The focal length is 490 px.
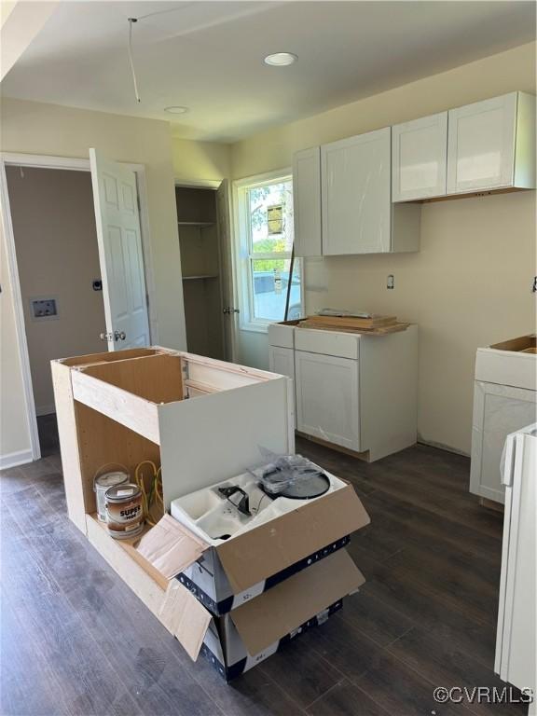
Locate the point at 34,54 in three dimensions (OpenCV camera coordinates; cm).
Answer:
(-124, -162, 263)

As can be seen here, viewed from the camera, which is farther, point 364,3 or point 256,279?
point 256,279

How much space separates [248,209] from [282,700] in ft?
14.1

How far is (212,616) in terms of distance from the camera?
157 centimetres

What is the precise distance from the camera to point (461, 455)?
11.4 ft

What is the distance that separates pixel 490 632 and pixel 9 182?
498 centimetres

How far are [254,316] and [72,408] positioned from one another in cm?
295

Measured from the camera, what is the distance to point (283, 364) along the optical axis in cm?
390

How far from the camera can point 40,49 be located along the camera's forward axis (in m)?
2.57

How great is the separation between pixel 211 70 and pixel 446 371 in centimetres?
246

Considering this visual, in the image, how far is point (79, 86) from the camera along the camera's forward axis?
3137 mm

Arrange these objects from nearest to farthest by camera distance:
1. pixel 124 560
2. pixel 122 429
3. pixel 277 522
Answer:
pixel 277 522
pixel 124 560
pixel 122 429

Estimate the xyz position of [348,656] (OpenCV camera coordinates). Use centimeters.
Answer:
(29, 108, 179)

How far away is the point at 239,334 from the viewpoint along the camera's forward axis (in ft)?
17.3

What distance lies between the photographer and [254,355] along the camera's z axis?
5.15 metres

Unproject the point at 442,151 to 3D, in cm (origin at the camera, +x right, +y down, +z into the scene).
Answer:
(103, -122, 293)

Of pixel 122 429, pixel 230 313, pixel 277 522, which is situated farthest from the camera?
pixel 230 313

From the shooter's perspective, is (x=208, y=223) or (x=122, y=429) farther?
(x=208, y=223)

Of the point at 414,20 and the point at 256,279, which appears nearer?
the point at 414,20

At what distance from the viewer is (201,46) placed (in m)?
2.58

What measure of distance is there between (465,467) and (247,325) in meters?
2.65

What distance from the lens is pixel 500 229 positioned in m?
3.05

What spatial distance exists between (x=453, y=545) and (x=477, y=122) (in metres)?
2.27
